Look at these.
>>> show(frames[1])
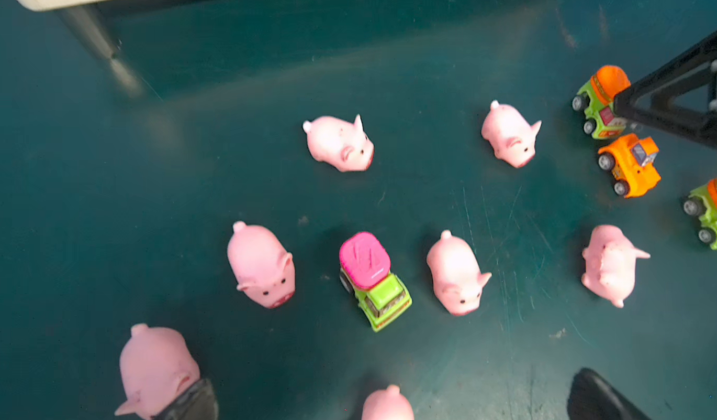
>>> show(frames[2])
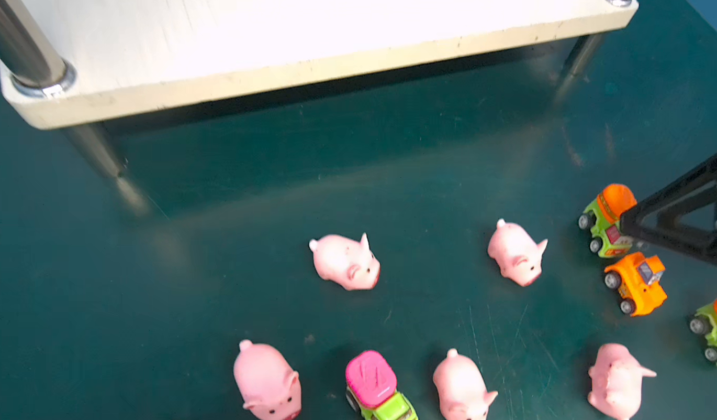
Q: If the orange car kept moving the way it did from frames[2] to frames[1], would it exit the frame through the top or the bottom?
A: the top
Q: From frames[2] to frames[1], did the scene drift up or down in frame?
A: up
